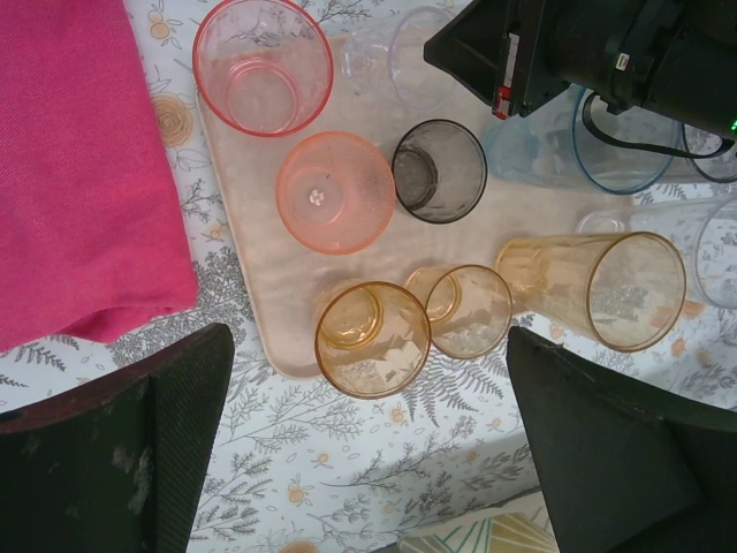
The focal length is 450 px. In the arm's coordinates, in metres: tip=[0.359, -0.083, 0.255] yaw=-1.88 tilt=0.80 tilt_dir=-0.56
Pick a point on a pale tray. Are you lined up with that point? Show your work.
Pale tray: pixel (289, 302)
Going straight down, the gripper lands at: (299, 272)
Offset right in the image ~ -0.009 m
Offset up in the image ~ -0.025 m
Image right, in the arm's axes = (cos(yaw), sin(yaw)) = (cos(-1.88), sin(-1.88)) = (-0.304, -0.953)
Image up, in the arm's axes = (-sin(yaw), cos(yaw)) = (0.953, -0.304)
Move = offset right * image right + offset up * image up = -0.009 * (-0.304, -0.953) + (-0.025) * (0.953, -0.304) = (-0.021, 0.016) m
Target = tip + move = (0.359, -0.083) + (-0.021, 0.016) = (0.338, -0.067) m
Length of the move = sqrt((-0.021)**2 + 0.016**2) = 0.026 m
Lined up (within 0.02 m)? 0.026 >= 0.02, so no
